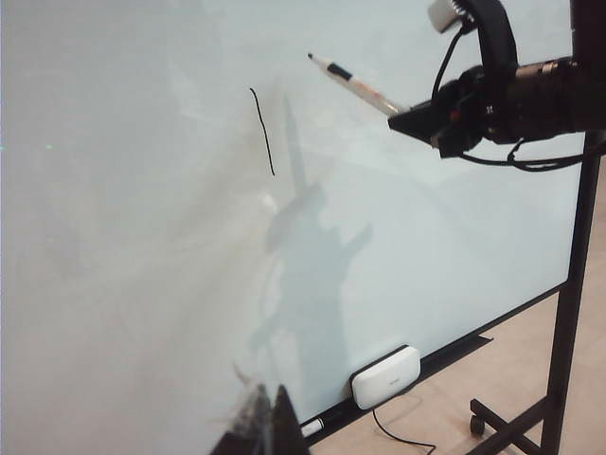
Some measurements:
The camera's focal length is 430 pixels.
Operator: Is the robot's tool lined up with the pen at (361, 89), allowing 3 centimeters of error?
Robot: No.
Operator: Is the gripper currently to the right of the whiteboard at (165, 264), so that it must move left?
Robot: Yes.
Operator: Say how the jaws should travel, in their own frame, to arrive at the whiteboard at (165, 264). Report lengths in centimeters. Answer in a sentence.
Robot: Shift 16.1 centimeters left, 19.5 centimeters down and 34.4 centimeters forward.
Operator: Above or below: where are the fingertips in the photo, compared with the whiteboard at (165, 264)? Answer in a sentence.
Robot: The fingertips appear below the whiteboard at (165, 264) in the photo.
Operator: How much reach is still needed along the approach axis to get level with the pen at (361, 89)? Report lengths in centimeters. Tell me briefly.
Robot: Something like 37.8 centimeters.
